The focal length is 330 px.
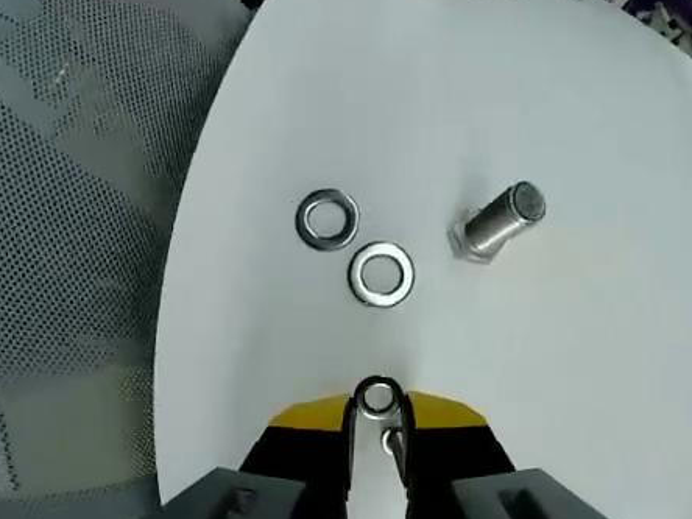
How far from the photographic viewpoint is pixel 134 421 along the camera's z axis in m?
0.18

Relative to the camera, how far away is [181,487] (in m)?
0.17

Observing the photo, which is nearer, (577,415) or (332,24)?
(577,415)

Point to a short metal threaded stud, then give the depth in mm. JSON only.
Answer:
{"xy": [499, 225], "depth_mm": 138}

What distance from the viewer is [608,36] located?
8.84 inches

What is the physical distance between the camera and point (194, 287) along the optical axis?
188 millimetres

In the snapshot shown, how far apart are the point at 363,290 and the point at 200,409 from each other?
0.13 meters

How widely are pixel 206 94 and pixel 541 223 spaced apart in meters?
0.27

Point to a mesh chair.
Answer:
(16, 190)

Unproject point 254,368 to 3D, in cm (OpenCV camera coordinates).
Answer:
(-5.3, 6.3, 17.9)

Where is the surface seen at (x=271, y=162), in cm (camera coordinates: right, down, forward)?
(-4.7, -6.1, 19.9)

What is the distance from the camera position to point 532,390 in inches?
6.77

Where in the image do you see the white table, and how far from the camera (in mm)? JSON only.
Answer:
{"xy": [593, 393], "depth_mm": 169}

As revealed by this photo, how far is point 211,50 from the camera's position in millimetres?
213

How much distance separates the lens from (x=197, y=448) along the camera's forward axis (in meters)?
0.17

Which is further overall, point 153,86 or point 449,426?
point 153,86

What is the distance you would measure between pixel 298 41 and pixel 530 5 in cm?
25.1

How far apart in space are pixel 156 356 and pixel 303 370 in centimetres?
9.8

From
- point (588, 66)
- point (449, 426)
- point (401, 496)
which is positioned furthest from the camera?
point (588, 66)

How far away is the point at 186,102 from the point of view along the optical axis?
20.9 cm
